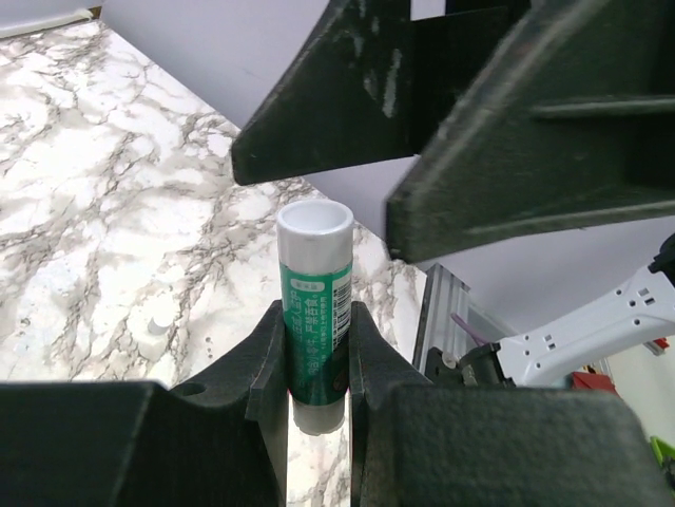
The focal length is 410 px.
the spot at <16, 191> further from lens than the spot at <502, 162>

yes

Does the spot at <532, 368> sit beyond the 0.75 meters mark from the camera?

no

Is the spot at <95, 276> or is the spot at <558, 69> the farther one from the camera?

the spot at <95, 276>

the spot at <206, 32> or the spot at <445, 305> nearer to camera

the spot at <206, 32>

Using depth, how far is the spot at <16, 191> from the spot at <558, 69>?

0.522 meters

